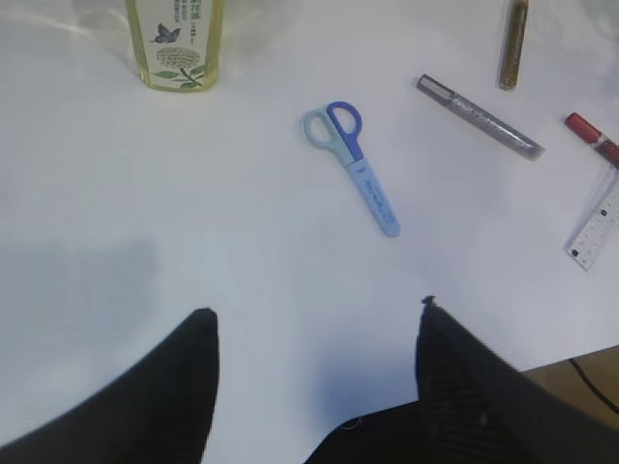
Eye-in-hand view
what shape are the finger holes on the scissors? rounded oval loops
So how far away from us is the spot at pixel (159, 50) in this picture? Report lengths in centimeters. 31.6
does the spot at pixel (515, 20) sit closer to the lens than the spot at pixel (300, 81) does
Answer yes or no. no
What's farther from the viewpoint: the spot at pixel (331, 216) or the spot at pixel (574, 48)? spot at pixel (574, 48)
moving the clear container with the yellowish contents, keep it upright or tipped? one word Upright
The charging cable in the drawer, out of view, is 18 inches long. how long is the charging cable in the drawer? 18 inches
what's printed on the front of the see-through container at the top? a butterfly, a flower and some writing
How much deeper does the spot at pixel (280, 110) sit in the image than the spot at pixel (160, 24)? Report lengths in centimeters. 9.9
